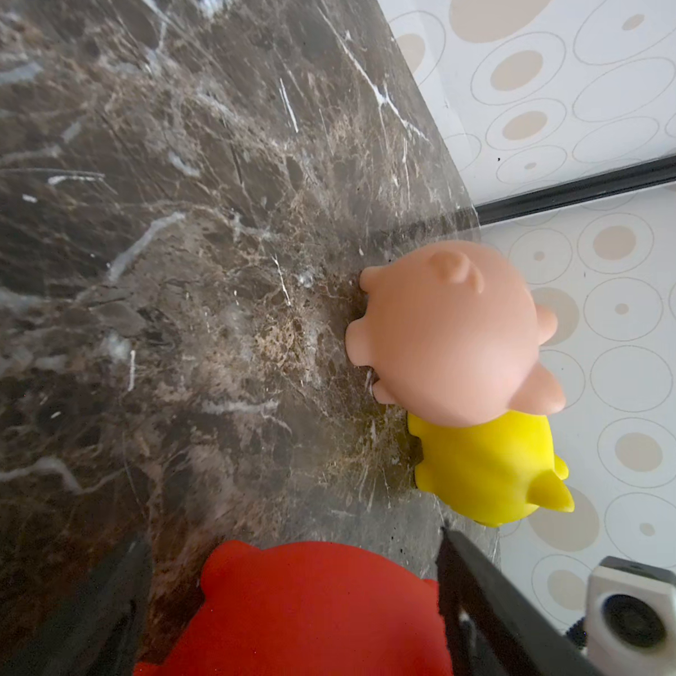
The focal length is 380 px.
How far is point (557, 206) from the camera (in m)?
0.713
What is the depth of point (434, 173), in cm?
47.6
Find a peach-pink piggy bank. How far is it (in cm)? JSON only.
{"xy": [452, 332], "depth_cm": 20.6}
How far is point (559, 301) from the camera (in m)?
0.706
